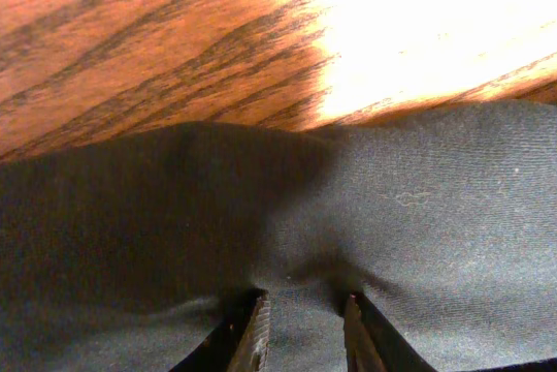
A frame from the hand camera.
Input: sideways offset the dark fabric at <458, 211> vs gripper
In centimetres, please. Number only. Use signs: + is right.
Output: 4.1
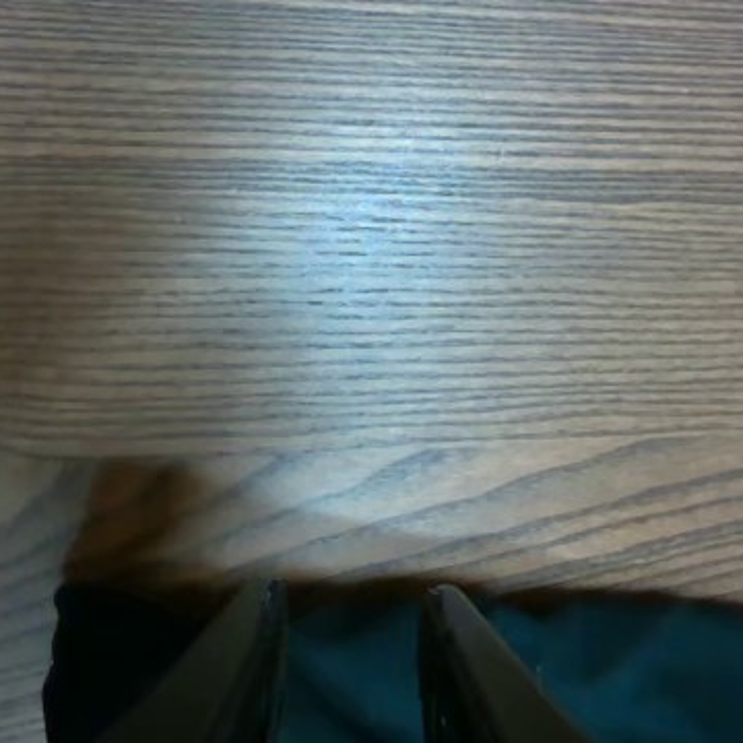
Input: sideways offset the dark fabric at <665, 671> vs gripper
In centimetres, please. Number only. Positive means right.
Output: 11.9
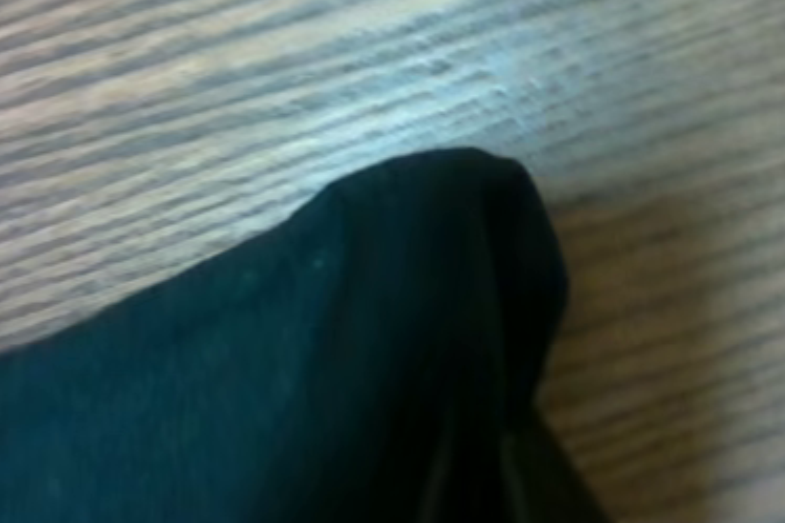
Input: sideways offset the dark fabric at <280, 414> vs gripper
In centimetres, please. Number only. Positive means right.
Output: -2.9
